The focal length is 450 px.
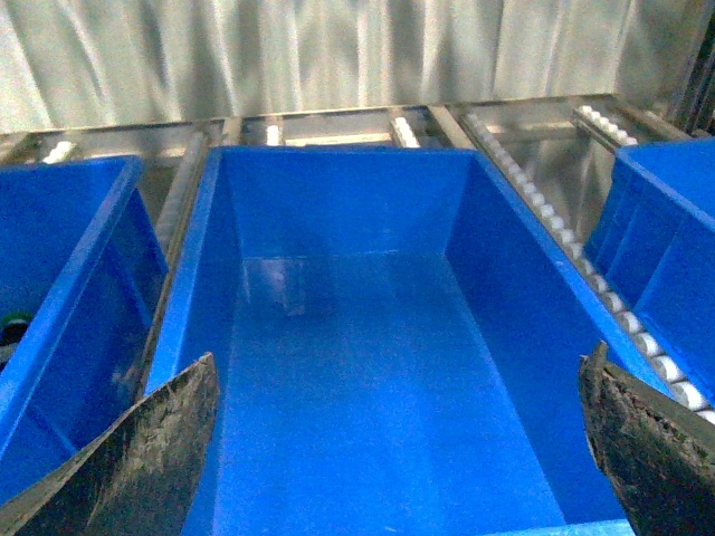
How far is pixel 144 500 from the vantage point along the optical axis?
75 mm

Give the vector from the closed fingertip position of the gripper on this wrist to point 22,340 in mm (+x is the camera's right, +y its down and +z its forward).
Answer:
(-233, 22, 196)

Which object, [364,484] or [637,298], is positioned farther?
[637,298]

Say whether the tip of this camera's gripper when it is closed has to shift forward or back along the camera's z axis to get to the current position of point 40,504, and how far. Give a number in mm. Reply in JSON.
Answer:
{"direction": "back", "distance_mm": 38}

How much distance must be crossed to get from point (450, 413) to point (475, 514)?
0.105 m

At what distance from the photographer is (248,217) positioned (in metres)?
0.632

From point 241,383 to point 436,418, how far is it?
21.6cm

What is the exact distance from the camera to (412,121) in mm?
992

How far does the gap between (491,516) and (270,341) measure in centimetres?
30.4

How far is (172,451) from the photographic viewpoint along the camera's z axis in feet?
0.270

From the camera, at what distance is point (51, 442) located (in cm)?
30.5

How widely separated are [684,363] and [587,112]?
73.3cm

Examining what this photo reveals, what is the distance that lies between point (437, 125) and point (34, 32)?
0.833 m

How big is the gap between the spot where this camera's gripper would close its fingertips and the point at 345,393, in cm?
40.9

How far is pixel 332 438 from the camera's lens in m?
0.451

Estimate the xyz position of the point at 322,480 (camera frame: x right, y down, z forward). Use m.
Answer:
(-0.033, 0.195, 0.416)

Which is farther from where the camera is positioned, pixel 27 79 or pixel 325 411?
pixel 27 79

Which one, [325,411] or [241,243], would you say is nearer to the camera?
[325,411]

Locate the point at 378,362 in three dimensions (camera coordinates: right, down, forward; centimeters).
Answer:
(2.5, 10.6, 53.1)

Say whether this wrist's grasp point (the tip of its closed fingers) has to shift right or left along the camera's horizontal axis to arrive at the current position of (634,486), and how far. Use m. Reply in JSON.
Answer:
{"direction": "right", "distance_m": 0.043}

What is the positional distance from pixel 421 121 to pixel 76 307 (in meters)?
0.819

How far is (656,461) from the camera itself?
0.076m

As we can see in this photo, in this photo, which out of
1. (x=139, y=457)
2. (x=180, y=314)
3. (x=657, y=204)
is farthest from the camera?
(x=657, y=204)

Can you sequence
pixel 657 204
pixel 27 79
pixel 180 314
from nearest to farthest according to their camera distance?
1. pixel 180 314
2. pixel 657 204
3. pixel 27 79

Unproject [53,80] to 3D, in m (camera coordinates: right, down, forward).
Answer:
(-0.632, -0.401, 0.916)

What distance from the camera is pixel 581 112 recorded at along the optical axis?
1039 mm

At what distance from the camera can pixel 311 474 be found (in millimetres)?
421
